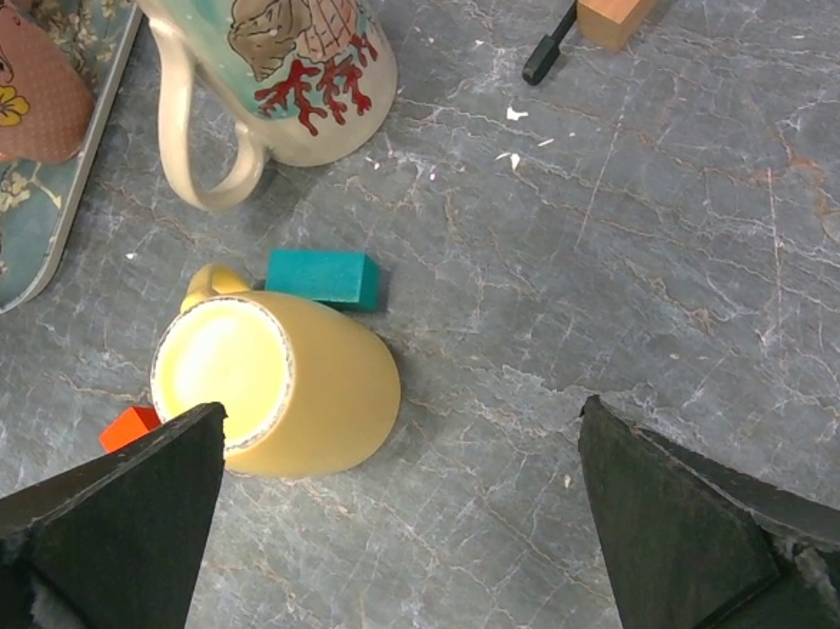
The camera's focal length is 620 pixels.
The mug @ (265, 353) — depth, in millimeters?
214 mm
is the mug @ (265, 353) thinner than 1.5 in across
No
